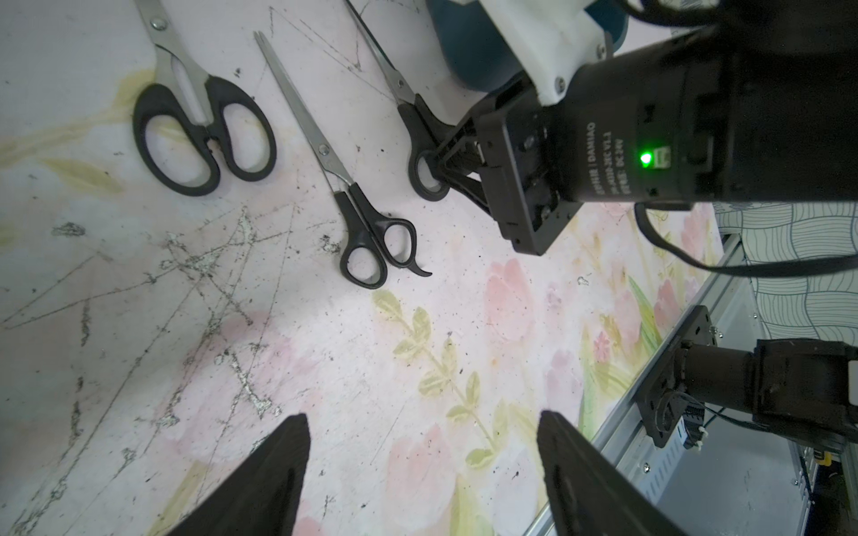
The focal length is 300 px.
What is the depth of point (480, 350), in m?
0.24
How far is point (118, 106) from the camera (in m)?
0.14
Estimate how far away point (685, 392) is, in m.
0.35
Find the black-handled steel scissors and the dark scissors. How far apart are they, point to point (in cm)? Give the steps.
Black-handled steel scissors: at (162, 99), depth ≈ 14.4 cm
Dark scissors: at (427, 131), depth ≈ 21.5 cm
Offset in the image plane ≈ 12.9 cm
Depth offset = 21.5 - 14.4 = 7.1 cm
Straight-line distance = √(offset in the image plane² + depth offset²) = √(12.9² + 7.1²) = 14.7 cm
